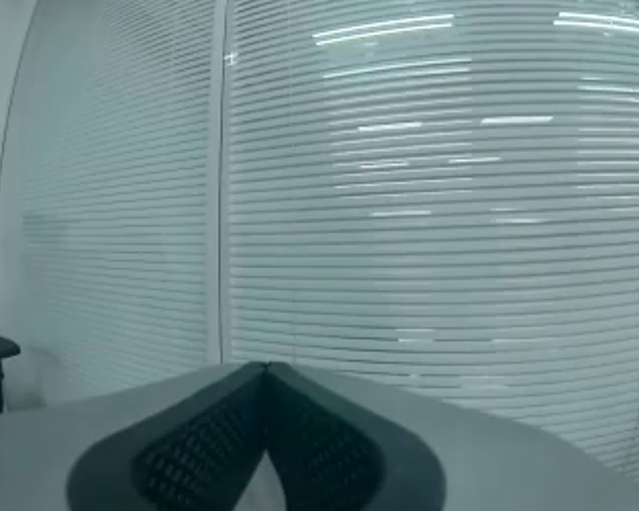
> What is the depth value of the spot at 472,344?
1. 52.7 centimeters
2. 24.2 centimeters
1
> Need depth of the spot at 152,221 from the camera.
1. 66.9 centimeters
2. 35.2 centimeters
1
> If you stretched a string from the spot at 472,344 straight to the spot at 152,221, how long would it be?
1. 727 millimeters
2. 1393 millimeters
1
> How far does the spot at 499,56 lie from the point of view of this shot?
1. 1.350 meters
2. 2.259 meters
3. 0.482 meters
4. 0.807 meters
3
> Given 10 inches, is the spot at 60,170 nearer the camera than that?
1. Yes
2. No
2
